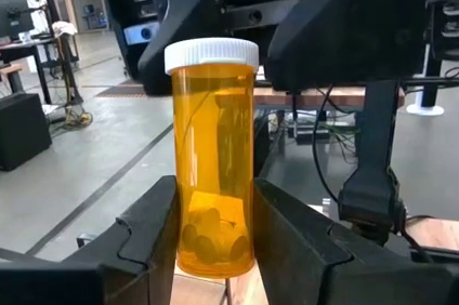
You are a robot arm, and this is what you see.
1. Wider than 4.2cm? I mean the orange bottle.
no
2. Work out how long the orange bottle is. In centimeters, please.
6.3
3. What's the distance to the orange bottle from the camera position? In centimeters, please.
9.3
